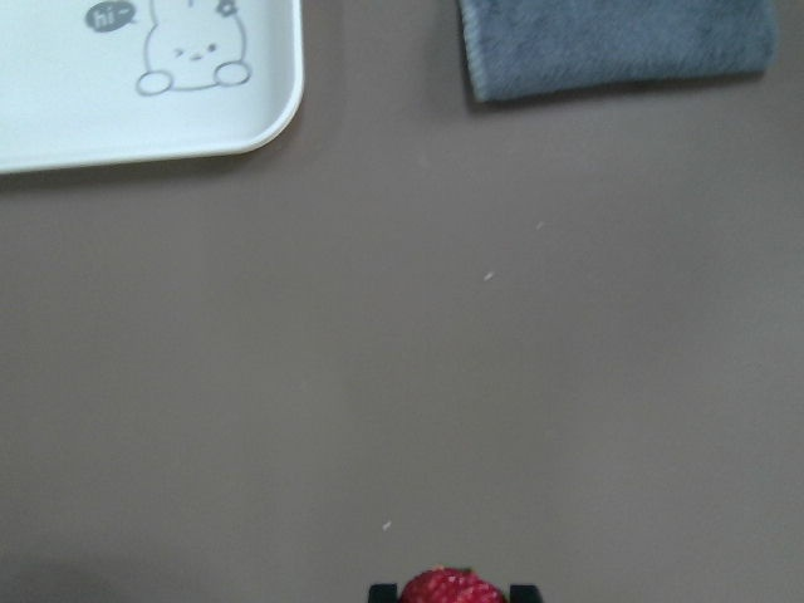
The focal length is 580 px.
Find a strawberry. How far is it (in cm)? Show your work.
Position in the image: (442, 584)
Opposite edges: (407, 584), (491, 584)
Size in the image = 491 − 407 = 84 px
Actual size ≈ 2.2 cm
Depth = focal length × actual size / size in the image = 580 × 2.2 / 84 = 15.2 cm
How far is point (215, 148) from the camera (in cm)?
26.9
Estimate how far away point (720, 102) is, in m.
0.24
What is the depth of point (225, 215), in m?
0.28
